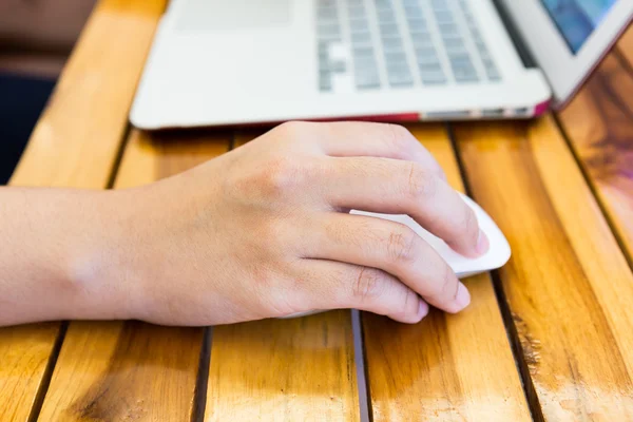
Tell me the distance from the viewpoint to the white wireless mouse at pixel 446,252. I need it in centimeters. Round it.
~33 cm
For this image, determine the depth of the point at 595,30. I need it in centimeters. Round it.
~37 cm
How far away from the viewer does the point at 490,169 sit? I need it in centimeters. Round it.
~39 cm
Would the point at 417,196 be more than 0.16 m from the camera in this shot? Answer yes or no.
yes
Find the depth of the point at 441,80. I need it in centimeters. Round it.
~40 cm
